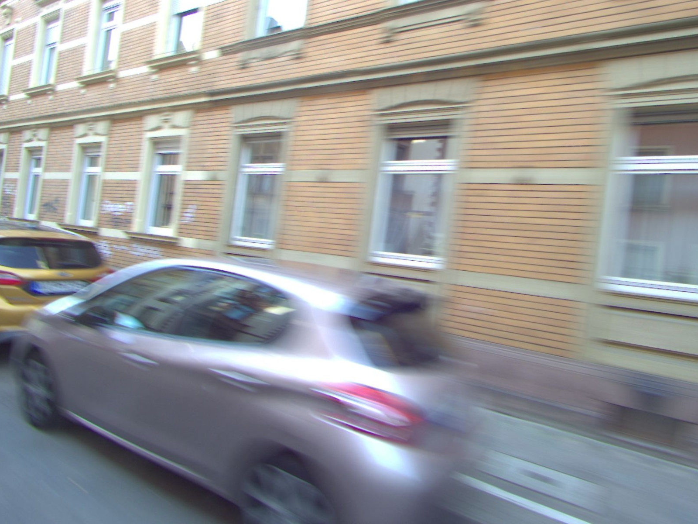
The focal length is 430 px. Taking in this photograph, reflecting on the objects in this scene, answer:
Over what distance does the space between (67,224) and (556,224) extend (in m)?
11.4

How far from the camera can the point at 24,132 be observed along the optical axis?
1332 centimetres

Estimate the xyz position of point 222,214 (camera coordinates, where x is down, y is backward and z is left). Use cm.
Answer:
(-84, -809, 230)

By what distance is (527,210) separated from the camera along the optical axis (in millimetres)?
5045

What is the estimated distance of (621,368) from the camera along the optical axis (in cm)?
437

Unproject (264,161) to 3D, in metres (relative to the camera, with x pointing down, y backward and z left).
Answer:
(-1.86, -8.51, 1.62)

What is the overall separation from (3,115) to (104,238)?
7.34 m

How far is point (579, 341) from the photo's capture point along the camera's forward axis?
4594mm

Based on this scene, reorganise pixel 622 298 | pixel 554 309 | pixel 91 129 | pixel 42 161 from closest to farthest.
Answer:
pixel 622 298
pixel 554 309
pixel 91 129
pixel 42 161

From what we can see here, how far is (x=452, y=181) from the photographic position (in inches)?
222

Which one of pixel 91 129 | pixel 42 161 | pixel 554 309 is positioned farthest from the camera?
pixel 42 161

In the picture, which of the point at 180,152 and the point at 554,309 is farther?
the point at 180,152

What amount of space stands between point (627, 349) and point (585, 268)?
3.01ft

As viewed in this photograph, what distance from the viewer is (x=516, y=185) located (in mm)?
5178

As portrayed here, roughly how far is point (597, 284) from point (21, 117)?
51.9 feet

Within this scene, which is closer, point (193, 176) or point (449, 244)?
point (449, 244)

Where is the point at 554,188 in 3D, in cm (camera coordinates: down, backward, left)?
(-82, -489, -240)

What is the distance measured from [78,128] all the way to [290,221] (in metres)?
7.58

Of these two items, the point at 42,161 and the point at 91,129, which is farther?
the point at 42,161

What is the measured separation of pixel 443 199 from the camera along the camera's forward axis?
6.33 metres

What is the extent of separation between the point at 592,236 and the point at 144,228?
28.8ft

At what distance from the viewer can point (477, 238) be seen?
211 inches

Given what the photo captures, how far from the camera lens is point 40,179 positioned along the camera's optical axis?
12374mm
